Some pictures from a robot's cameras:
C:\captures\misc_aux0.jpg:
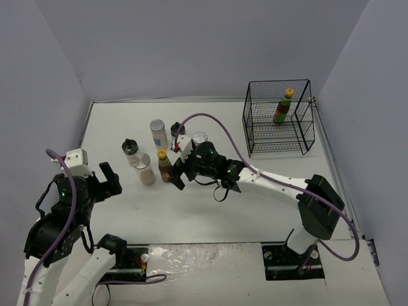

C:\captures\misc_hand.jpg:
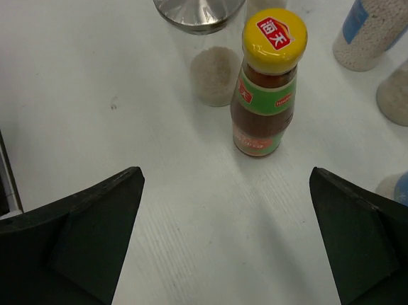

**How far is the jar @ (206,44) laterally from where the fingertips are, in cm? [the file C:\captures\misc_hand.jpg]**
1.4 cm to the left

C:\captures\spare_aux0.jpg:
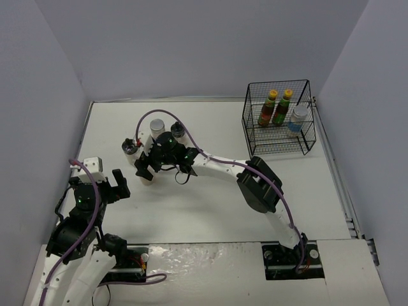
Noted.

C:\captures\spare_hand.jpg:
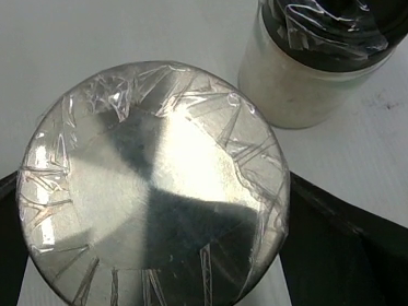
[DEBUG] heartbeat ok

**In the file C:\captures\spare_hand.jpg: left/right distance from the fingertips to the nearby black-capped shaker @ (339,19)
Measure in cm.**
7.0 cm to the right

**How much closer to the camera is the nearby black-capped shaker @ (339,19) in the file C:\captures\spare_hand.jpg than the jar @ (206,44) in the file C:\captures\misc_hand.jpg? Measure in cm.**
4.7 cm

